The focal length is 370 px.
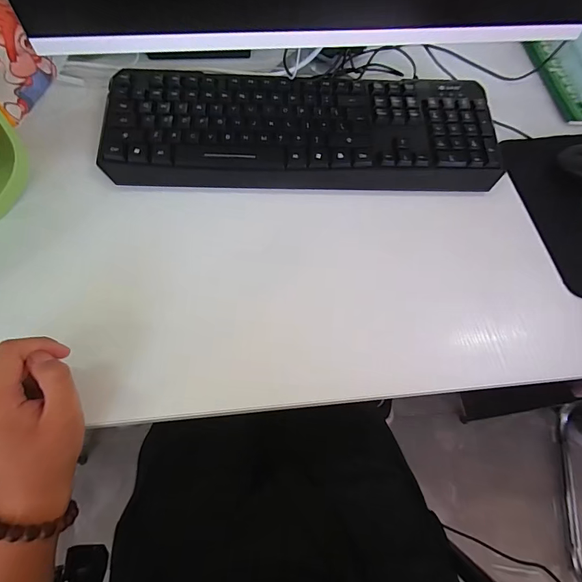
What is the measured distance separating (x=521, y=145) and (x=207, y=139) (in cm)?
37.2

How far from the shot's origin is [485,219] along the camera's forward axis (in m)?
0.419

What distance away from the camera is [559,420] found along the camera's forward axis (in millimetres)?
1023

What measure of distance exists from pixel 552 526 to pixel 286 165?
1125 millimetres

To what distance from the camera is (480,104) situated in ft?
1.433

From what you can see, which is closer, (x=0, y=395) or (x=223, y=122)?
(x=0, y=395)

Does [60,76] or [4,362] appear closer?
[4,362]

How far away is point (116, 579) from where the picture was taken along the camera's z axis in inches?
16.08

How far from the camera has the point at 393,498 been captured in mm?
425

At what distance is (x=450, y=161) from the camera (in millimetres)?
411

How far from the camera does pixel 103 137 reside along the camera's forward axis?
1.297 ft

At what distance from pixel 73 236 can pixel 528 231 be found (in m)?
0.481

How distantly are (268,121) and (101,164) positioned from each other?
182mm

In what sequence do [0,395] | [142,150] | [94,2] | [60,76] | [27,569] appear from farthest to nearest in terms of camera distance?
[94,2]
[60,76]
[142,150]
[27,569]
[0,395]

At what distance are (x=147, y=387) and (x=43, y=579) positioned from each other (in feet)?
0.498

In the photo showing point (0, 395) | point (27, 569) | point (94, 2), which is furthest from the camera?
point (94, 2)

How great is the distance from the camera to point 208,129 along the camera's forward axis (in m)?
0.397

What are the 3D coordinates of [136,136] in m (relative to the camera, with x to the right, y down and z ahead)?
(-0.163, -0.163, 0.387)

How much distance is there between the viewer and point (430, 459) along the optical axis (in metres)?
1.080

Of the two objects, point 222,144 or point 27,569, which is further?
point 222,144

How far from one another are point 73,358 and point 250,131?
281 mm

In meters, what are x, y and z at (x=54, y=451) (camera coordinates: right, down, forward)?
(-0.165, 0.111, 0.258)

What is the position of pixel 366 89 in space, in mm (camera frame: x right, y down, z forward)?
(88, -236, 434)
